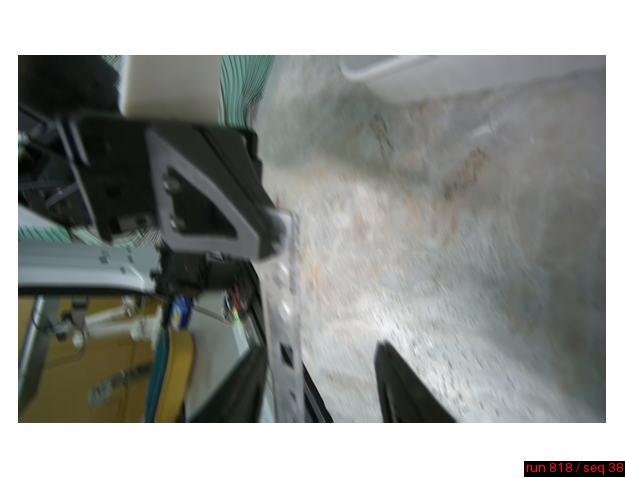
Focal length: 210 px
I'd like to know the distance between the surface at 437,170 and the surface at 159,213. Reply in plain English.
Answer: About 205 millimetres apart.
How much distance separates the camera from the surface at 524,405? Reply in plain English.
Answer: I'd say 119 millimetres.
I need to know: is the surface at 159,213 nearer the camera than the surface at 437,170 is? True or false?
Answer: True.
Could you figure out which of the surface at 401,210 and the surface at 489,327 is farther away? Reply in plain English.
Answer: The surface at 401,210 lies farther out.
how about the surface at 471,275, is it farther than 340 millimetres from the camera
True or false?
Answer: False.
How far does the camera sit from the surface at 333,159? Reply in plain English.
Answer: About 269 millimetres.
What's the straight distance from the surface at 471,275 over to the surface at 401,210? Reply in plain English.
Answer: Straight line: 74 millimetres.
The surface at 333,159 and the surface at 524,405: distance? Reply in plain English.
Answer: About 258 millimetres apart.
